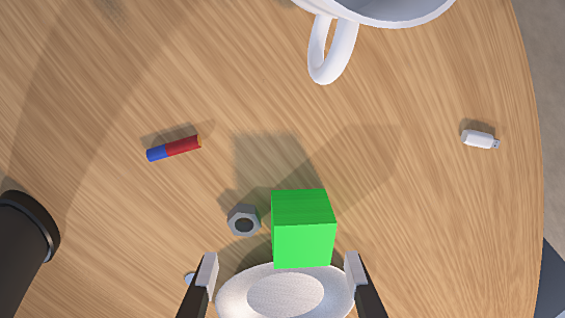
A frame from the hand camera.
Q1. I need to know which of the plate @ (284, 301) and the nut @ (244, 227) is farther from the camera.
A1. plate

Q2. Note to self: check how much farther the plug @ (479, 139) is from the camera than the point at (58, 112). (Unit: cm) Number only.
A2. 3.3

Q3. Please report the distance between the lens and the point at (26, 69). (Unit: cm) Number only.
A3. 18.4

Q4. How far off is the plate @ (284, 301) from the battery @ (173, 148)? (Unit: cm) Number only.
A4. 21.7

